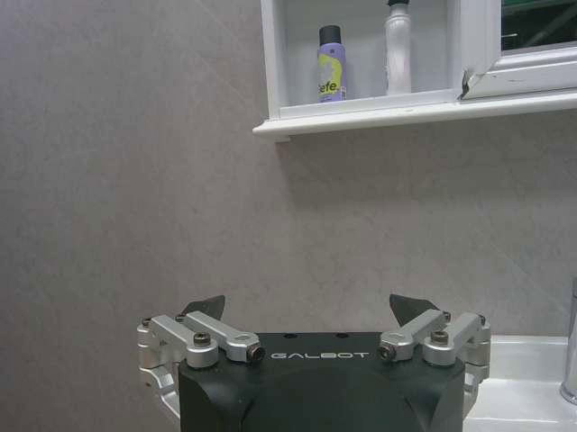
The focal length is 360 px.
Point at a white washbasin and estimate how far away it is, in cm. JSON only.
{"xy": [519, 400], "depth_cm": 53.2}
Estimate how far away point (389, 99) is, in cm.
49.6
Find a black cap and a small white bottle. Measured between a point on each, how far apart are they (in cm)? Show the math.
Black cap: at (329, 33), depth: about 53.5 cm
Small white bottle: at (398, 26), depth: about 51.1 cm
Gap in the image plane: about 9.7 cm
Depth gap = 53.5 - 51.1 = 2.4 cm
Total distance = sqrt(gap in the image plane^2 + depth gap^2) = sqrt(9.7^2 + 2.4^2) = 10.0 cm
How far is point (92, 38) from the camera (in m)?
0.690
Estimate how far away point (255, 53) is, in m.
0.626
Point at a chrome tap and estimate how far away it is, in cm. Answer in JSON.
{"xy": [570, 384], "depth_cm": 52.2}
